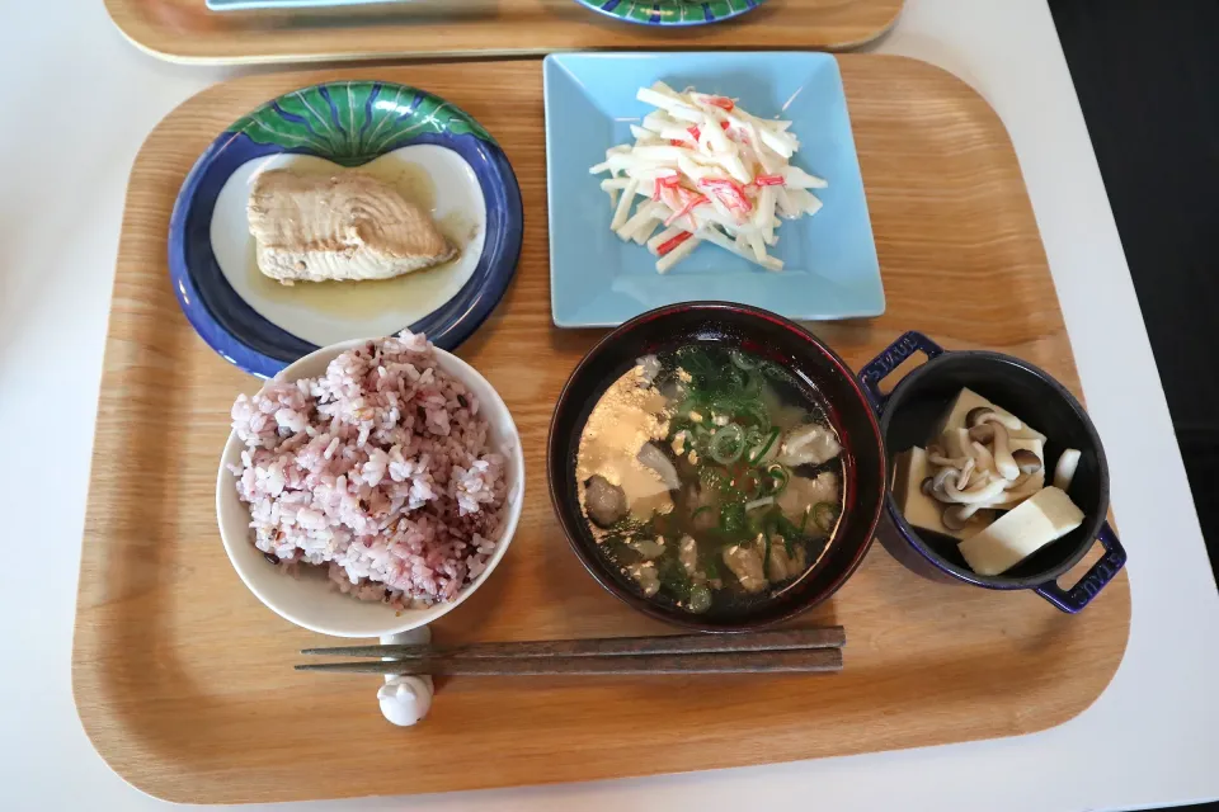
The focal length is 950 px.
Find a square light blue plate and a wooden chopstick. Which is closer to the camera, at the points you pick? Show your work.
Square light blue plate: pixel (710, 270), depth ≈ 46.1 cm
Wooden chopstick: pixel (610, 645), depth ≈ 37.9 cm
Compare the depths: 37.9 < 46.1
Answer: wooden chopstick
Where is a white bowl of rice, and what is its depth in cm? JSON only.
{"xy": [371, 487], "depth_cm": 34.3}
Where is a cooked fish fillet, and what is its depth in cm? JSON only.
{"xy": [338, 227], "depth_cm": 42.6}
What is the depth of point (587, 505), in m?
0.388
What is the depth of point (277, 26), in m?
0.496
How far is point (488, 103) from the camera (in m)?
0.487
